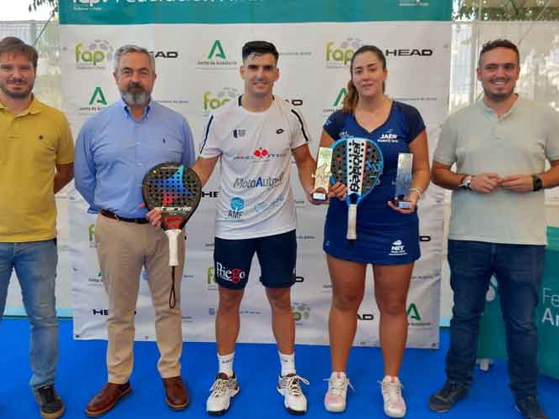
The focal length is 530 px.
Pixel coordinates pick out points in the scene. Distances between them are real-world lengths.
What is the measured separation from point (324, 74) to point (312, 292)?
1.45 m

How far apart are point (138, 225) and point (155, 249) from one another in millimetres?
159

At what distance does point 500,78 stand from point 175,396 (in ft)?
7.21

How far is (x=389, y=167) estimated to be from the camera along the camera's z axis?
95.5 inches

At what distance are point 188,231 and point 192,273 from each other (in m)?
0.30

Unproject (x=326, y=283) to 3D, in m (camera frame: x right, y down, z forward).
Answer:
(0.32, 0.50, 3.58)

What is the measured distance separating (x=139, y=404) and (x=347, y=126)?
1772 millimetres

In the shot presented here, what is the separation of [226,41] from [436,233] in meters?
1.84

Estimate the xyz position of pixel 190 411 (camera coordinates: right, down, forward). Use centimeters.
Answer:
(-45, 102, 265)

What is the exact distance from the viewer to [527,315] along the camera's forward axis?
2506 mm

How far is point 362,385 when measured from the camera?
298 centimetres

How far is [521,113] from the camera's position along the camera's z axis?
2.47m

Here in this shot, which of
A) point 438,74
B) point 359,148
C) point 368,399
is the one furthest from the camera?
point 438,74

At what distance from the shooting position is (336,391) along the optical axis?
2.67 m

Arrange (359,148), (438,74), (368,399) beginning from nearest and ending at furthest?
(359,148), (368,399), (438,74)

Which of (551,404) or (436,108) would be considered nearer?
(551,404)

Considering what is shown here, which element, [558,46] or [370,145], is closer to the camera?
[370,145]

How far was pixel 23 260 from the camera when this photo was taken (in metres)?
2.45

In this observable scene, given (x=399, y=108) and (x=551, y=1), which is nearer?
(x=399, y=108)

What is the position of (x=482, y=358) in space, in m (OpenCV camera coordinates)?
(1.21, 0.89, 3.17)

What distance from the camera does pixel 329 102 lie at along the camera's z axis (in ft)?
11.2

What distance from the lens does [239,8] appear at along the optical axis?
11.0 ft

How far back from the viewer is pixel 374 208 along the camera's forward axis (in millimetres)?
2462
